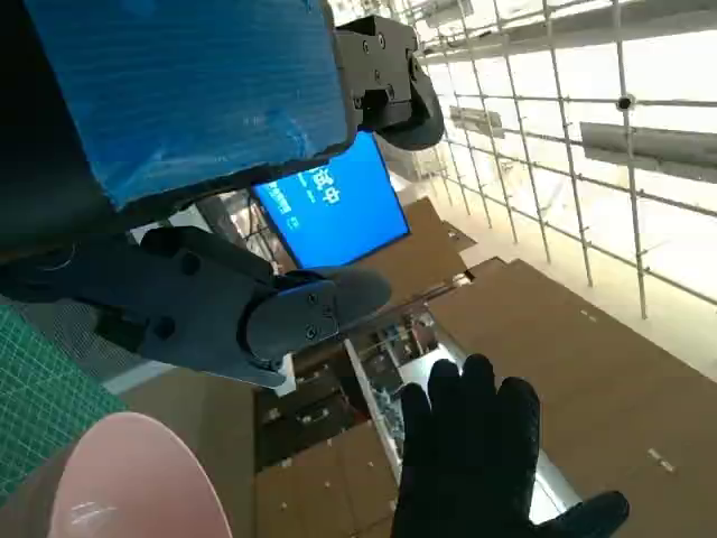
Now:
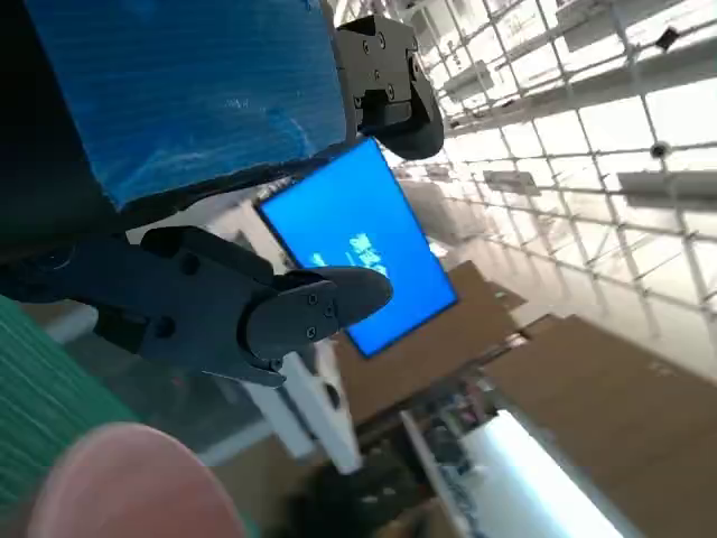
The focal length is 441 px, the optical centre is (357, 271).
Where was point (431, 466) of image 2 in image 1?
[369, 392]
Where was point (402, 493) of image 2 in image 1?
[338, 416]
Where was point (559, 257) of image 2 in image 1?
[513, 203]
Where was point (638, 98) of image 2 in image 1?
[614, 44]
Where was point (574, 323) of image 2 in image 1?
[518, 268]
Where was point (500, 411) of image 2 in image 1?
[440, 345]
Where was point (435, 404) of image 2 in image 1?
[378, 334]
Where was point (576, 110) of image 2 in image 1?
[552, 50]
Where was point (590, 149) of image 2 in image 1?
[559, 94]
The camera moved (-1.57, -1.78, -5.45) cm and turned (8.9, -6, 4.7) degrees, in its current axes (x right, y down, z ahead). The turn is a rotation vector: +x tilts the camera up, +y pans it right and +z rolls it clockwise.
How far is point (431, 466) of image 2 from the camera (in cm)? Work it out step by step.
Same point in image 1: (369, 392)
Lens distortion: small
Corrected for the turn = (369, 392) rotated by (-8.9, 6, -4.7) degrees = (431, 468)
Disparity in y = 468 - 466 = 2 px, too small to triangulate
Depth by eye ≈ 301.3 cm
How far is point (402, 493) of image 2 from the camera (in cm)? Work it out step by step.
Same point in image 1: (338, 416)
Lens distortion: small
Corrected for the turn = (338, 416) rotated by (-8.9, 6, -4.7) degrees = (400, 496)
Disparity in y = 496 - 493 = 3 px, too small to triangulate
Depth by eye ≈ 294.3 cm
